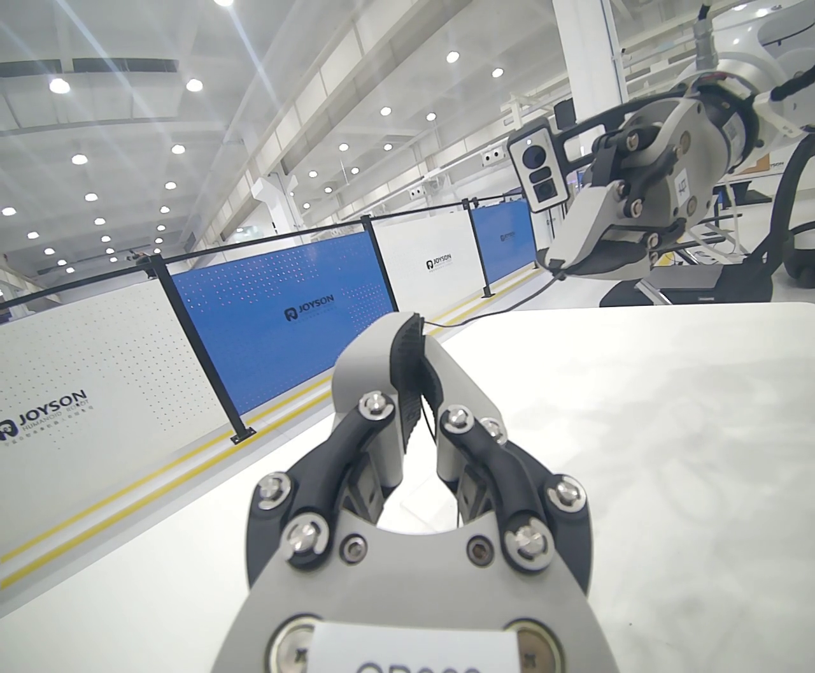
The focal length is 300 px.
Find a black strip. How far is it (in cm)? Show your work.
Position in the image: (165, 279)
Edge pixels: (149, 258), (245, 439)
Span in pixels = sqrt((245 - 149)^2 + (439 - 258)^2) = 205 px
Real span: about 114.5 cm
Distance = focal length * real span / span in pixels = 300 * 114.5 / 205 = 167.6 cm
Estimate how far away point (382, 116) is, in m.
5.265
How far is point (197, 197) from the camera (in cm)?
570.7
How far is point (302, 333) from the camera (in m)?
2.153
